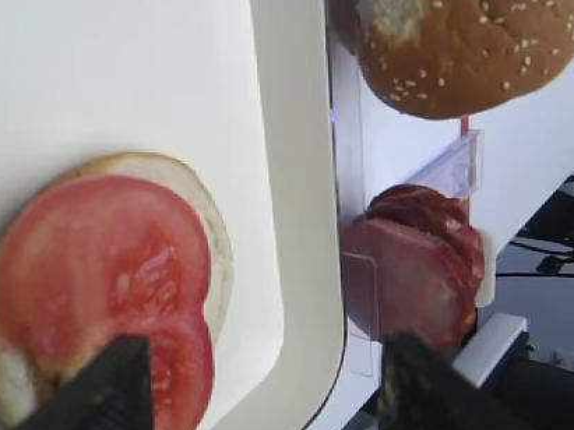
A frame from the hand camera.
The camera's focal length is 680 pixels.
Question: Tell me how far into the scene the tomato slices at pixel (102, 286) sits, measured from the camera.
Answer: 170 mm.

Question: Tell me how far into the scene the spot at pixel (49, 320) sits, measured from the camera.
Answer: 162 mm.

Question: Tell me how far into the scene the spot at pixel (67, 179) sits, measured from the camera.
Answer: 175 mm.

Question: Tell me how far into the scene the spot at pixel (190, 386) sits, measured from the camera.
Answer: 201 mm.

Question: Tell me how far into the scene the spot at pixel (11, 306) sits, measured from the camera.
Answer: 156 mm.

Question: Tell me how far into the scene the spot at pixel (98, 98) sits, measured from the camera.
Answer: 187 mm.

Question: Find the depth of the spot at pixel (71, 27).
Answer: 177 mm.

Question: depth of the spot at pixel (168, 416)
Answer: 198 mm.

